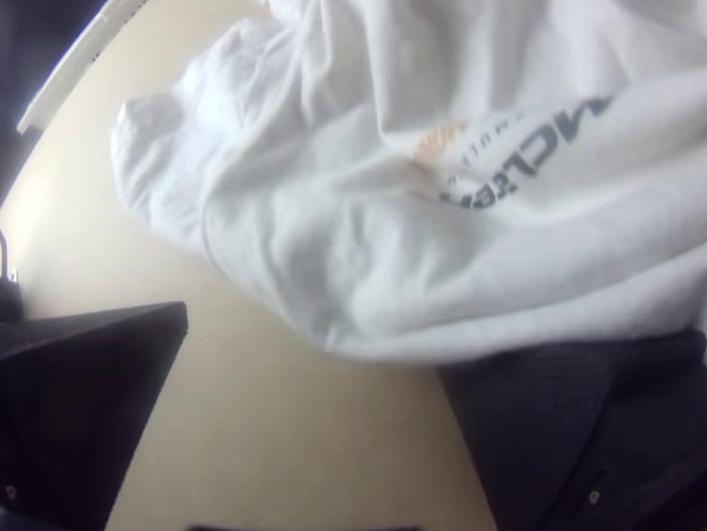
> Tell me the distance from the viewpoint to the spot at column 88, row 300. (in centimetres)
About 21.0 cm from the camera.
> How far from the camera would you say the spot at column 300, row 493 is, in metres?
0.127 m from the camera.
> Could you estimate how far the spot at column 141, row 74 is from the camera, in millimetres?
I'd estimate 276 mm.
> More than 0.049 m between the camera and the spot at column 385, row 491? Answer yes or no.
Yes.
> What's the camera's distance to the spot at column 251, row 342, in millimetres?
153 mm or so.
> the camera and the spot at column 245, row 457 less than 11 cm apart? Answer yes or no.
No.
